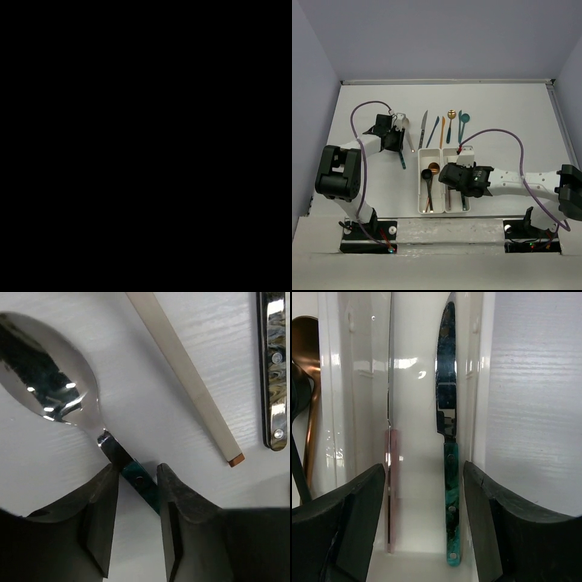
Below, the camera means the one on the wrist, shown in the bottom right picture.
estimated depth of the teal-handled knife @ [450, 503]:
20.7 cm
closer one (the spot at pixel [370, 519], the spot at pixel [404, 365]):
The spot at pixel [370, 519]
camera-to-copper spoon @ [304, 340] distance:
18.2 cm
